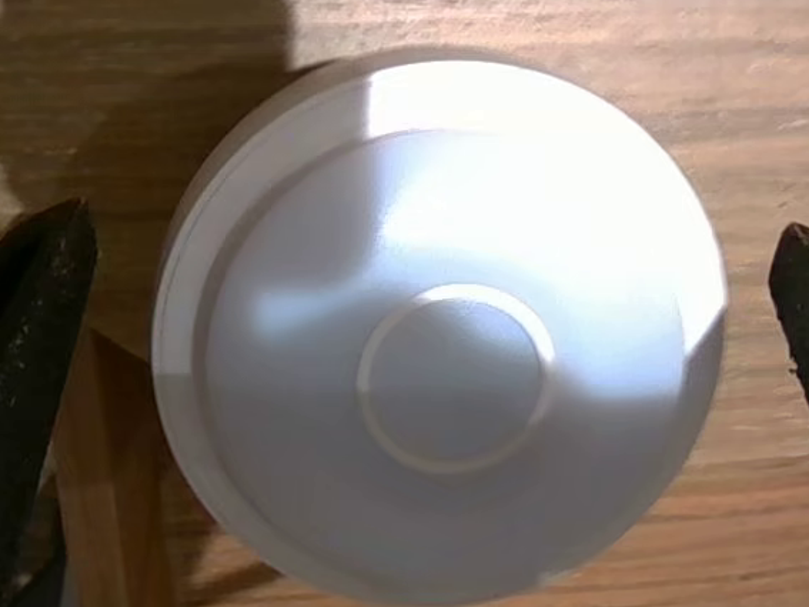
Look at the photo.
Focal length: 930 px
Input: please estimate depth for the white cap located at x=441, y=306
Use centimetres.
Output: That's 12 cm.
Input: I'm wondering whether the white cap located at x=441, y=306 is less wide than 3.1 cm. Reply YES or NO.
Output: NO
